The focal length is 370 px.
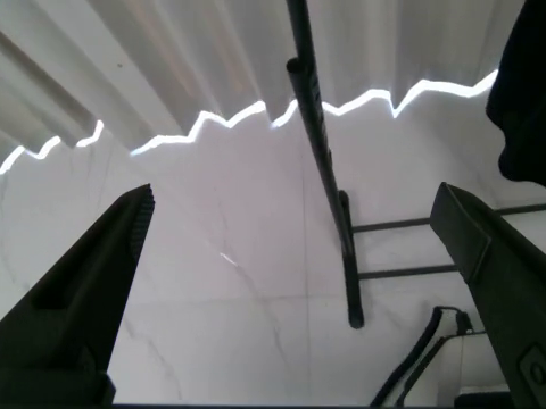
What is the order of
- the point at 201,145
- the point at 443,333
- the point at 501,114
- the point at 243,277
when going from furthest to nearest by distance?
the point at 201,145 → the point at 243,277 → the point at 443,333 → the point at 501,114

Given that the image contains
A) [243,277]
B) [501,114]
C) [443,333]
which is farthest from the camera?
[243,277]

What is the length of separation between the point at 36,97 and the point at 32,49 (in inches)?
9.55

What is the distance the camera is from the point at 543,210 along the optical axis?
0.988 meters

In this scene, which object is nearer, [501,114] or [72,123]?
[501,114]

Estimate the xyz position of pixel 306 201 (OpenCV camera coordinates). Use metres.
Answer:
(0.104, -0.007, 1.147)

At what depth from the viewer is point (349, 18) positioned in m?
1.025

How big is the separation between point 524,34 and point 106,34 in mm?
957

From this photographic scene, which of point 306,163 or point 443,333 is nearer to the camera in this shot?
point 443,333

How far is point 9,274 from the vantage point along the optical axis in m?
1.243

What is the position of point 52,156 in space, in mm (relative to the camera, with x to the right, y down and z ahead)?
(-870, -191, 1429)

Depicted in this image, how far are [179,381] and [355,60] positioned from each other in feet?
3.560

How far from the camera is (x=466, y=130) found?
112.8 centimetres

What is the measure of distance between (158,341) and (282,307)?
374 mm

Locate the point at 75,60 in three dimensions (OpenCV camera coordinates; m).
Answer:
(-0.578, -0.422, 1.061)

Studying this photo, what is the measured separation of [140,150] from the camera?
135.8cm

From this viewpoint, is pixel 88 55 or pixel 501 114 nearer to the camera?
pixel 501 114

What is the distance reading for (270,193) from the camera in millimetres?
1184

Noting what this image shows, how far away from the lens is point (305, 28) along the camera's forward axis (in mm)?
380

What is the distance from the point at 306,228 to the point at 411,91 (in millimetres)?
579

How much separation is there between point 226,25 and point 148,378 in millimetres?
1013

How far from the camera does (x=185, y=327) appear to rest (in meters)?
1.057

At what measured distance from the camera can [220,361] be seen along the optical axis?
3.263 feet
